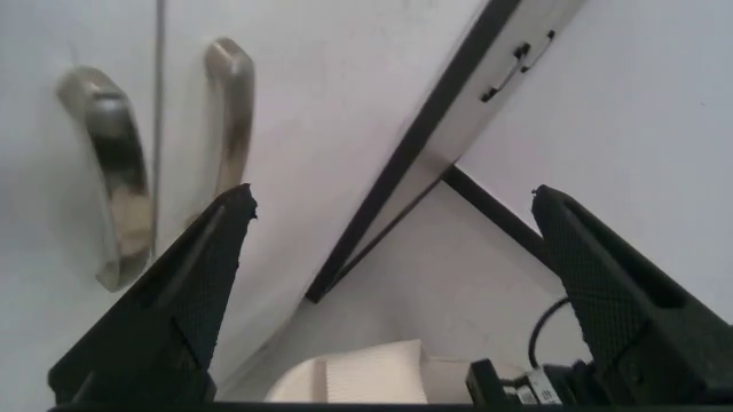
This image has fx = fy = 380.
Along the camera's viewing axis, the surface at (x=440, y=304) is 95.7 cm out.
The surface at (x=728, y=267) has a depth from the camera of 93.7 cm.
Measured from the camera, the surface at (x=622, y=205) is 97.9 cm away.
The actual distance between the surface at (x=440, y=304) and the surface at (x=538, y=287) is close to 41.0 cm.
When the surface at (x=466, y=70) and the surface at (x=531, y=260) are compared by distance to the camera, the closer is the surface at (x=466, y=70).
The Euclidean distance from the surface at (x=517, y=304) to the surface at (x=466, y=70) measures 86.6 cm.
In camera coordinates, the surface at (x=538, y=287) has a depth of 116.7 cm.
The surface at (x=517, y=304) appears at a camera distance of 107.9 cm.
